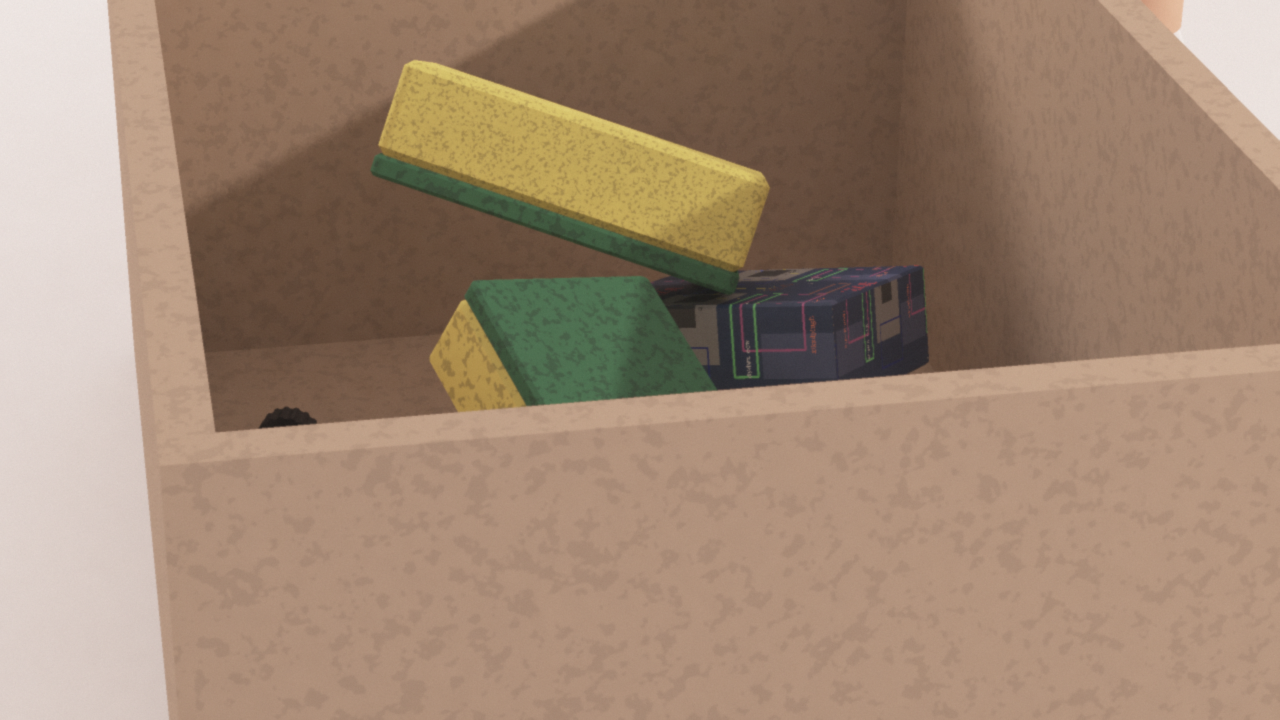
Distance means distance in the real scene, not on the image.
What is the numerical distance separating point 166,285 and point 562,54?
1.086 ft

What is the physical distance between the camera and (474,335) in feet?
2.318

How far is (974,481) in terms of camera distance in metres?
0.562

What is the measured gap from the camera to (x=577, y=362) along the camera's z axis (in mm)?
703

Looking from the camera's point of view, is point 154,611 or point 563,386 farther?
point 154,611

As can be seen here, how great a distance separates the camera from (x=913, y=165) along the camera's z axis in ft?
3.043

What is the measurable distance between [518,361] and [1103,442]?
177 mm

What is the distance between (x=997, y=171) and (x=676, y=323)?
129 millimetres

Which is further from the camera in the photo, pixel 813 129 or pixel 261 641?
pixel 813 129

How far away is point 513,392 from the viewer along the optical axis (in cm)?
69.6

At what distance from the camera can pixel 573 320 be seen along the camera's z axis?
714 mm

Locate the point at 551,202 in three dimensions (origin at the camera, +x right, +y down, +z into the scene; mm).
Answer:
(-23, -41, 755)

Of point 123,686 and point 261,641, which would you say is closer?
point 261,641

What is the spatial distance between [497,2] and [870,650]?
1.213 ft

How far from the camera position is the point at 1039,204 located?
2.645 ft

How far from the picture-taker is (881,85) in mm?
932

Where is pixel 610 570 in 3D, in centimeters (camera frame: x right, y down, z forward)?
(-0.6, 4.0, 55.5)
